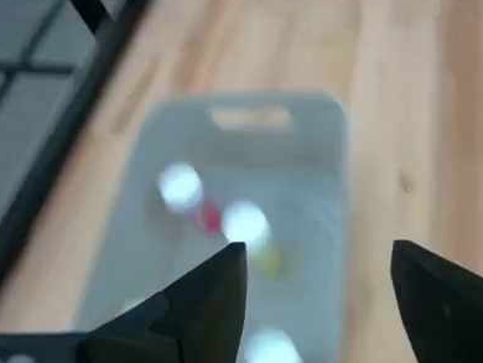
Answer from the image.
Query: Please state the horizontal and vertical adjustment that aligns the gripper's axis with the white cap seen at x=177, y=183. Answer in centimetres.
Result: 8.2 centimetres left; 3.0 centimetres down
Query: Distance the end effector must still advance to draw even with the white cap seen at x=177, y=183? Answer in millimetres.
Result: 151 millimetres
